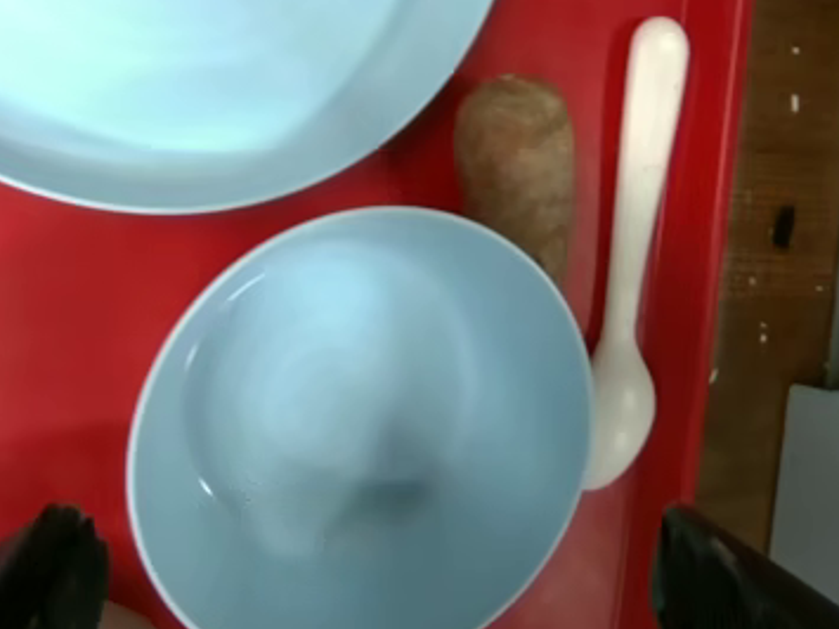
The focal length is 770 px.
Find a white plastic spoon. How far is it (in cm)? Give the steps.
Location: (658, 46)
Endpoints: (614, 478), (659, 19)
Span in pixels = √((659 - 614)² + (478 - 19)²) = 461 px
Physical span ≈ 15.2 cm
Distance = focal length · physical span / span in pixels = 770 · 15.2 / 461 = 25.4 cm
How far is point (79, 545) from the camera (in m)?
0.091
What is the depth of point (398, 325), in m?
0.226
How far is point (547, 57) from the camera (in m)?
0.239
